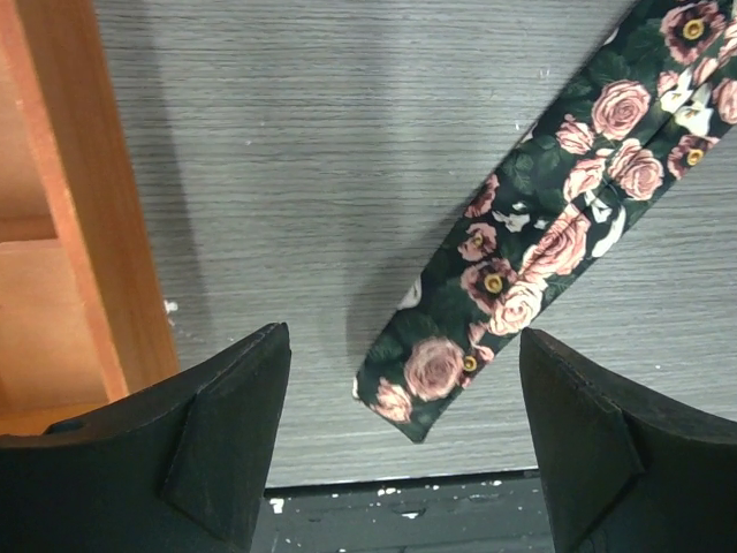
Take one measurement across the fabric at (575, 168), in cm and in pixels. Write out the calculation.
Physical size ≈ 6.1 cm
Opposite edges: (534, 126), (631, 225)
Apparent size = √((631 - 534)² + (225 - 126)²) = 139 px
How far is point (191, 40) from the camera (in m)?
0.179
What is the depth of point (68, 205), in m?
0.147
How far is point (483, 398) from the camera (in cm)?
24.7
